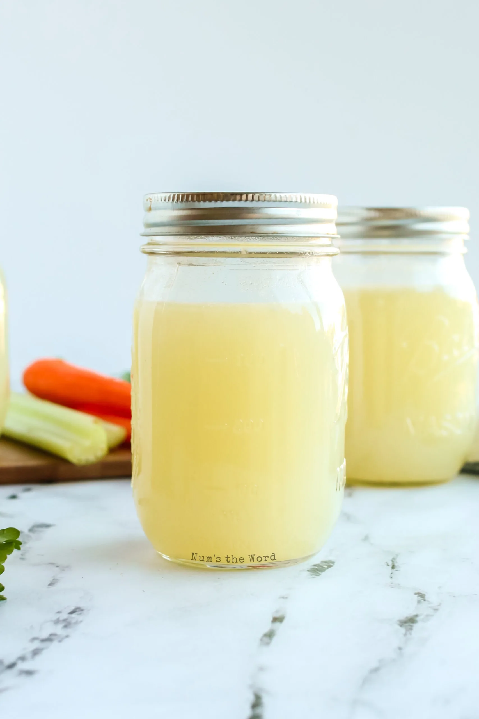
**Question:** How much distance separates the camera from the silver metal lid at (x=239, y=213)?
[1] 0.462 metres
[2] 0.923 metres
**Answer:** 1

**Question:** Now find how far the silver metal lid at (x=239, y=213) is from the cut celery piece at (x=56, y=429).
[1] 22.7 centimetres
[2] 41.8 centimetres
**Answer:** 1

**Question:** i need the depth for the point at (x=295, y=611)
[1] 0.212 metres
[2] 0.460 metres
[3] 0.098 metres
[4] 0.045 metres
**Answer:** 2

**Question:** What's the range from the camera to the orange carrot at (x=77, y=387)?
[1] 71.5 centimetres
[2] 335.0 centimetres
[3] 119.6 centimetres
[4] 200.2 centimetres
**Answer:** 1

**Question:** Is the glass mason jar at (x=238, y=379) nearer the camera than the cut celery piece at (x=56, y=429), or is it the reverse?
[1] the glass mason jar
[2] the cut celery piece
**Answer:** 1

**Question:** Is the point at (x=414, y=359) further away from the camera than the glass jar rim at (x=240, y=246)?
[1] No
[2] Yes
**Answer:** 2

